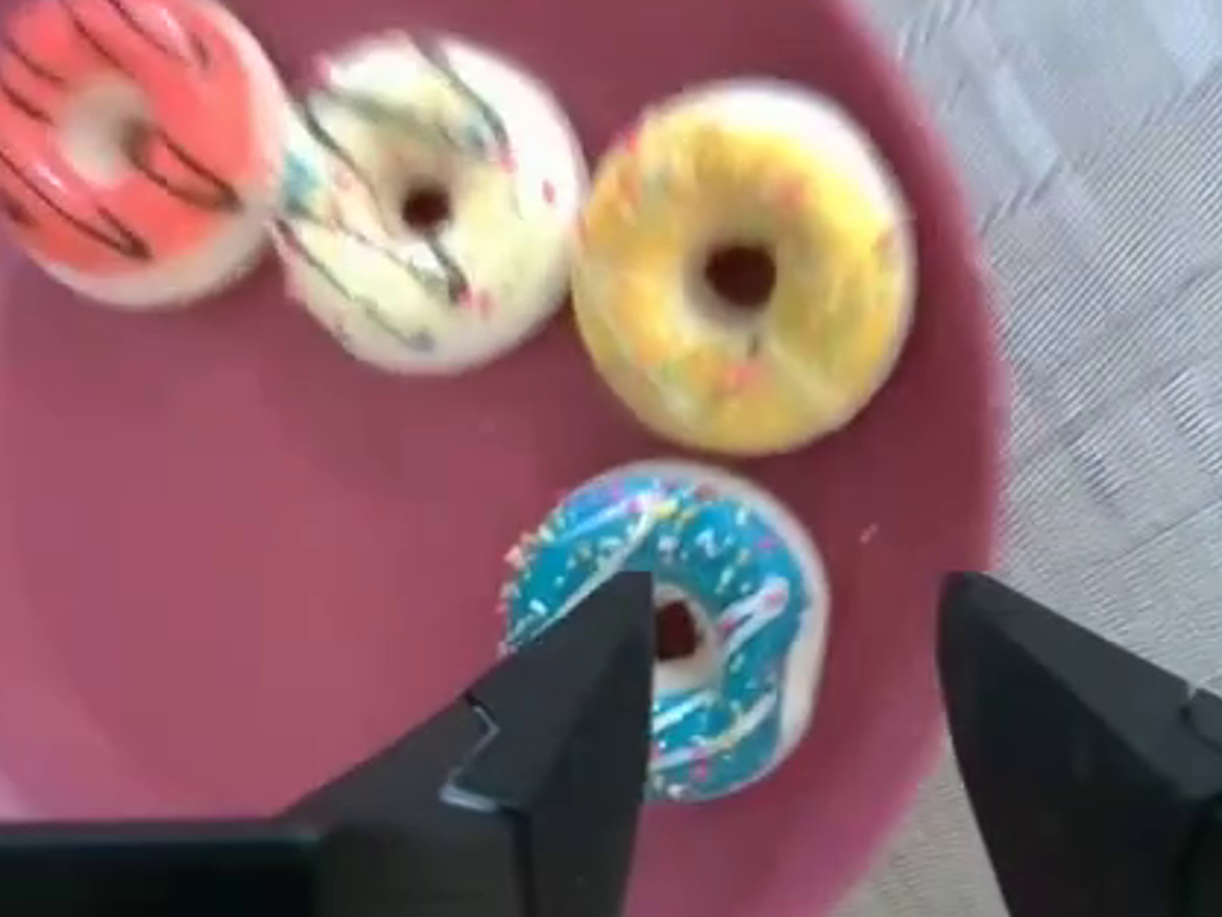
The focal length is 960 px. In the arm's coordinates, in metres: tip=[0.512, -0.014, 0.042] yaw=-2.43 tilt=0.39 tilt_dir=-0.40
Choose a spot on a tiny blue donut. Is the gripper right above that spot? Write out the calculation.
Tiny blue donut: pixel (666, 520)
Going straight down, the gripper lands at: (837, 595)
Offset right in the picture ≈ -0.023 m
Offset up in the picture ≈ 0.010 m
Picture right, in the arm's axes = (cos(yaw), sin(yaw)) = (cos(-2.43), sin(-2.43)) = (-0.757, -0.653)
Picture up, in the arm's axes = (-sin(yaw), cos(yaw)) = (0.653, -0.757)
Move = offset right × picture right + offset up × picture up = -0.023 × (-0.757, -0.653) + 0.010 × (0.653, -0.757) = (0.024, 0.007) m
Target = tip + move = (0.512, -0.014) + (0.024, 0.007) = (0.536, -0.007) m
Length of the move = √(0.024² + 0.007²) = 0.025 m
Lined up (within 0.02 m)? 0.025 ≥ 0.02, so no
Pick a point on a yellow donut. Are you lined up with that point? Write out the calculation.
Yellow donut: pixel (745, 168)
Going straight down, the gripper lands at: (837, 595)
Offset right in the picture ≈ -0.011 m
Offset up in the picture ≈ 0.056 m
Picture right, in the arm's axes = (cos(yaw), sin(yaw)) = (cos(-2.43), sin(-2.43)) = (-0.757, -0.653)
Picture up, in the arm's axes = (-sin(yaw), cos(yaw)) = (0.653, -0.757)
Move = offset right × picture right + offset up × picture up = -0.011 × (-0.757, -0.653) + 0.056 × (0.653, -0.757) = (0.045, -0.035) m
Target = tip + move = (0.512, -0.014) + (0.045, -0.035) = (0.557, -0.049) m
Length of the move = √(0.045² + (-0.035)²) = 0.057 m
Lined up (within 0.02 m)? 0.057 ≥ 0.02, so no
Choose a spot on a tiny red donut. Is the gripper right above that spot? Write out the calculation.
Tiny red donut: pixel (127, 86)
Going straight down, the gripper lands at: (837, 595)
Offset right in the picture ≈ -0.107 m
Offset up in the picture ≈ 0.075 m
Picture right, in the arm's axes = (cos(yaw), sin(yaw)) = (cos(-2.43), sin(-2.43)) = (-0.757, -0.653)
Picture up, in the arm's axes = (-sin(yaw), cos(yaw)) = (0.653, -0.757)
Move = offset right × picture right + offset up × picture up = -0.107 × (-0.757, -0.653) + 0.075 × (0.653, -0.757) = (0.130, 0.013) m
Target = tip + move = (0.512, -0.014) + (0.130, 0.013) = (0.642, -0.001) m
Length of the move = √(0.130² + 0.013²) = 0.131 m
Lined up (within 0.02 m)? 0.131 ≥ 0.02, so no
